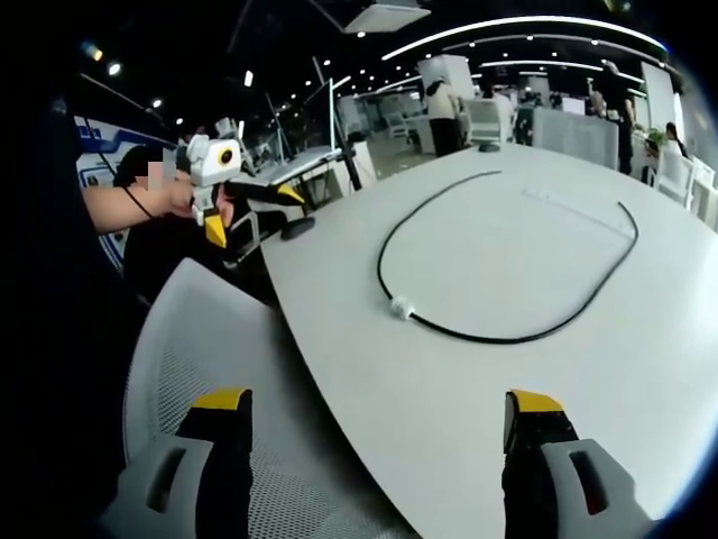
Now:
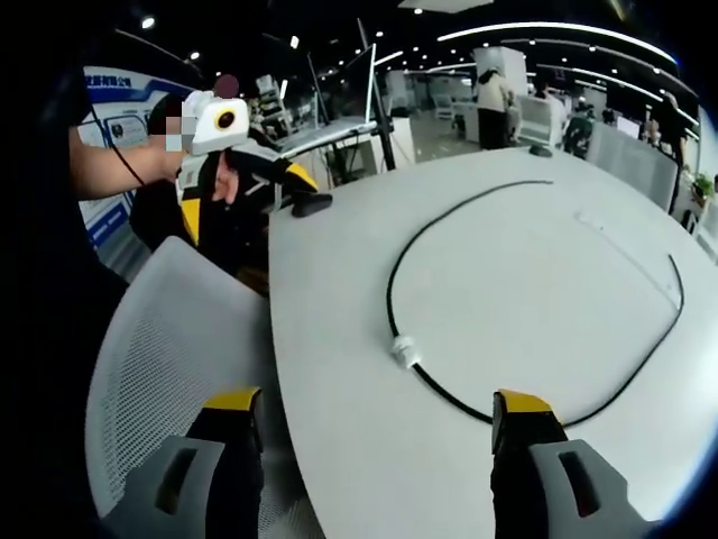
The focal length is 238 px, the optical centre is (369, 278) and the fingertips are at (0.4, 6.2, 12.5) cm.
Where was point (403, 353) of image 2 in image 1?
[400, 308]
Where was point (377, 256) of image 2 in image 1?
[363, 251]
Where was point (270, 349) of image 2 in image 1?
[288, 336]
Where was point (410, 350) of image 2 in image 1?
[404, 304]
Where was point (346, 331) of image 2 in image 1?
[351, 305]
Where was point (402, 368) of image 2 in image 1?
[402, 320]
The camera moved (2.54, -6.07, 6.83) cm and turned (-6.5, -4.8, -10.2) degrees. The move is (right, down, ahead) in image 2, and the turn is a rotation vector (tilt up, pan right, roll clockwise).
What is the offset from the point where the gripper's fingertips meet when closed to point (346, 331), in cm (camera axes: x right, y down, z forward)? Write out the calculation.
In image 1: (351, 305)
Lens distortion: small
Without the rotation = (351, 305) rotated by (6.5, 4.8, 10.2) degrees = (369, 276)
Parallax in y = 276 - 331 = -55 px
Pixels from centre = 276 - 278 = -2 px
Depth = (focal length × move down - pixels from centre × move ahead) / parallax = (238 × (-6.07) - (-2) × 6.83) / (-55) = (-1444.66 - (-13.66)) / (-55) = -1431 / (-55) = 26.0 cm
Right of the camera ≈ -2.7 cm
Down from the camera ≈ 5.9 cm
Offset = (right, down, depth) - fingertips = (-2.7, 5.9, 26.0) - (0.4, 6.2, 12.5) = (-3.1, -0.3, 13.5) cm
If I closed now, would that point be between the fingertips? no
